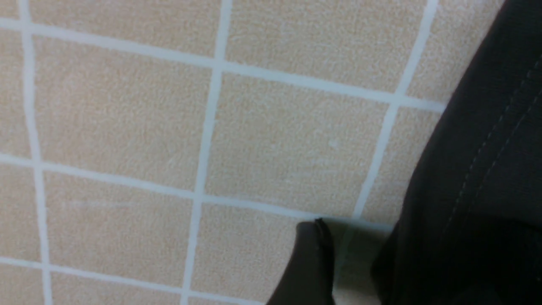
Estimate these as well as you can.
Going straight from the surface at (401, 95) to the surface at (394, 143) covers 1.4 cm.
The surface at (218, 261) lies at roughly 12.4 cm from the camera.
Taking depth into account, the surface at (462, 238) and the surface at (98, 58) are 10.8 cm apart.
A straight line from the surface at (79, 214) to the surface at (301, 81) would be 7.9 cm long.
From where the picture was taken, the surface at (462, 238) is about 10.6 cm away.
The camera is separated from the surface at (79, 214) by 11.8 cm.
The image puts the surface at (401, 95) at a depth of 9.8 cm.
